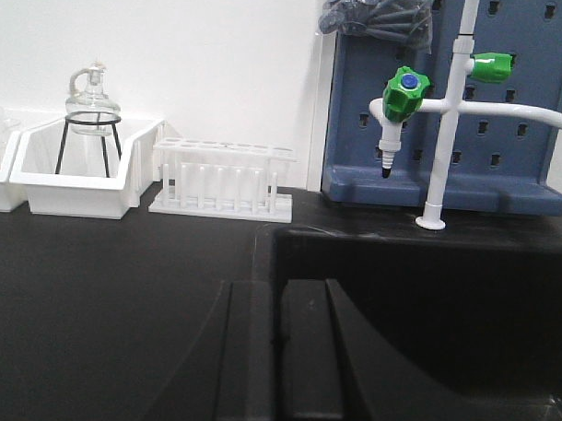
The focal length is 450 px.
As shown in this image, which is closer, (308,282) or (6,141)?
(308,282)

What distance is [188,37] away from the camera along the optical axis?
30.64 inches

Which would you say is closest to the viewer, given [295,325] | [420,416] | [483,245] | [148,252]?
[420,416]

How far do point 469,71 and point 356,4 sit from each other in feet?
0.639

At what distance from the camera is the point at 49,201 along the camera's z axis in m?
0.643

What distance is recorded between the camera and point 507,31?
725mm

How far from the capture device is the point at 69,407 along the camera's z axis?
0.335 metres

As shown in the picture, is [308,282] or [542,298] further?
[542,298]

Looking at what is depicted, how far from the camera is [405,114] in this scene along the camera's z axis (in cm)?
52.7

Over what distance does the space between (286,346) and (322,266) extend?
0.625 metres

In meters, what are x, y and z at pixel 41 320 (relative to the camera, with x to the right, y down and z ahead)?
(-0.220, 0.101, 0.427)

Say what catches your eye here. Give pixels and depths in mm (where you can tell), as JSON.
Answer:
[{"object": "green-handled tap", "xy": [403, 98], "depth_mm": 504}, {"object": "blue pegboard", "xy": [424, 68]}]

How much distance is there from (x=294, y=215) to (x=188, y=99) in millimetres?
304

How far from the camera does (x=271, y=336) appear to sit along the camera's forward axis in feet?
0.312

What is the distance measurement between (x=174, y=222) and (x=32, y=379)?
319mm

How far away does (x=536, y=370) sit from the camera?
2.380ft

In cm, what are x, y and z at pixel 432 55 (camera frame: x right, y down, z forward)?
(25.2, -25.8, 75.7)

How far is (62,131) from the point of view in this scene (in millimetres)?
723
